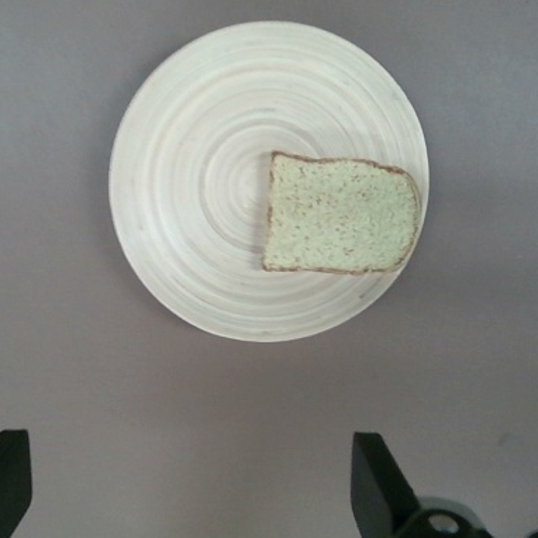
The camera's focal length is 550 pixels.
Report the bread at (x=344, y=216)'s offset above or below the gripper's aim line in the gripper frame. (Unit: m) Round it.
Up by 0.07 meters
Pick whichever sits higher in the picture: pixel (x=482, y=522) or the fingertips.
The fingertips
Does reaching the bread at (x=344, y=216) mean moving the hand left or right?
Right
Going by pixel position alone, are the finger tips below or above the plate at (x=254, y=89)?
Below
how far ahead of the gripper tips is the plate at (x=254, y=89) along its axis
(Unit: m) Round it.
0.37 meters
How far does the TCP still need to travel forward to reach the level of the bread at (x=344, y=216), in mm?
366 millimeters
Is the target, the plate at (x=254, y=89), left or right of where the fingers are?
Right
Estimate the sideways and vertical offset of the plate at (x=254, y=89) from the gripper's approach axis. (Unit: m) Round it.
Right by 0.04 meters / up by 0.19 meters
